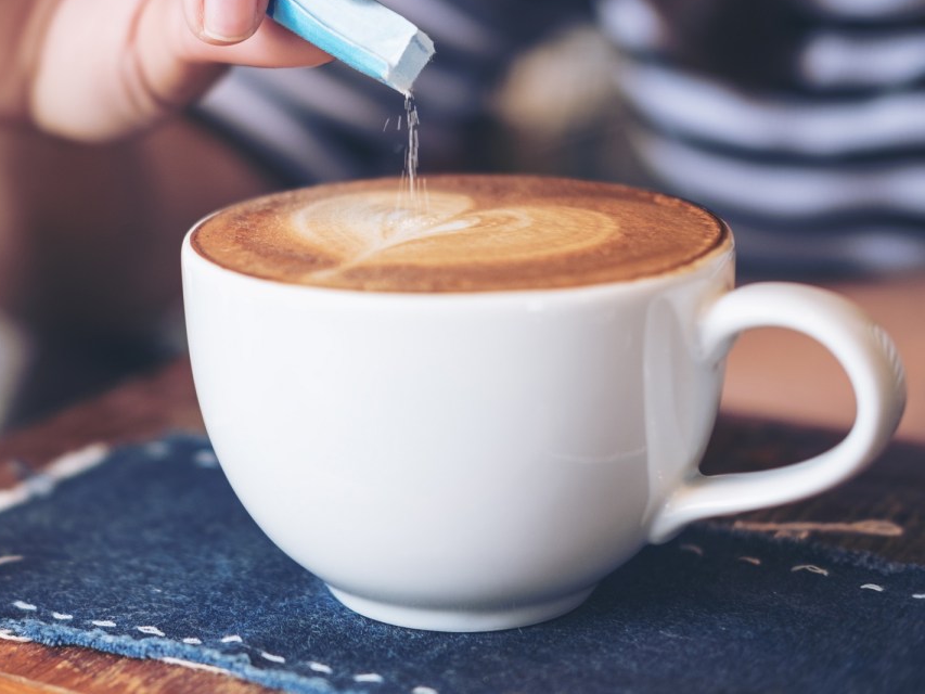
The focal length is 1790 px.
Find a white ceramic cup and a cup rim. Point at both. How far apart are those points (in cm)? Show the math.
White ceramic cup: pixel (496, 428), depth ~ 29.3 cm
Cup rim: pixel (536, 291), depth ~ 28.9 cm
Gap across the image ~ 2.3 cm
Depth gap = 29.3 - 28.9 = 0.4 cm
Straight-line distance = sqrt(gap across the image**2 + depth gap**2) = sqrt(2.3**2 + 0.4**2) = 2.3 cm
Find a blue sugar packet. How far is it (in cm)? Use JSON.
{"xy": [337, 17], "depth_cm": 33.2}
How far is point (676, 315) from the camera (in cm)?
30.0
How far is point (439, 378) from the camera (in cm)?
29.0
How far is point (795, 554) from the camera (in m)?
0.34
